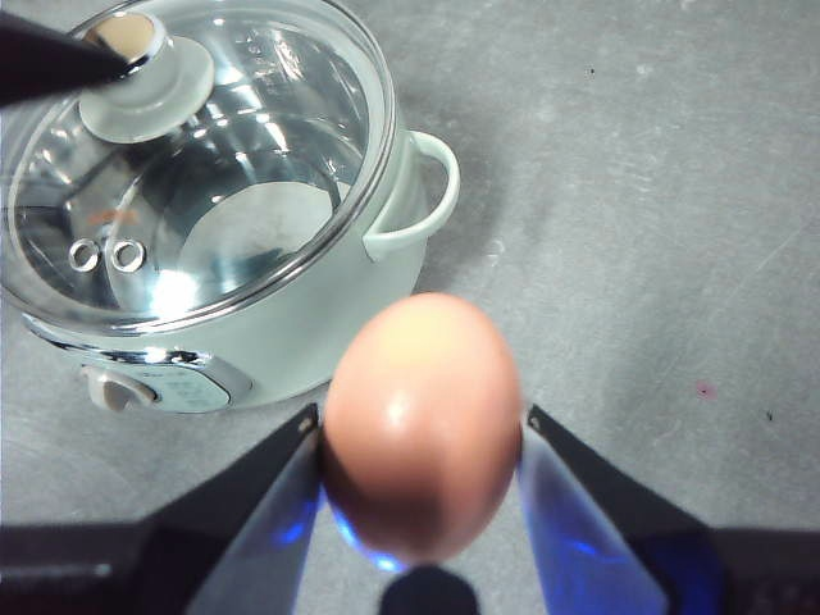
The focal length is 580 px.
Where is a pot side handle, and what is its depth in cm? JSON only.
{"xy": [379, 244], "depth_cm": 28.9}
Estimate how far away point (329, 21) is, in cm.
33.6
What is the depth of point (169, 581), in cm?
6.3
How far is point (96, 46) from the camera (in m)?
0.25
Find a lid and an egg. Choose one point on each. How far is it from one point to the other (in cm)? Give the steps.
Lid: at (172, 192), depth ≈ 42.7 cm
Egg: at (423, 423), depth ≈ 10.4 cm
Gap across the image ≈ 21.1 cm
Depth gap = 42.7 − 10.4 = 32.3 cm
Distance = √(gap across the image² + depth gap²) = √(21.1² + 32.3²) = 38.6 cm
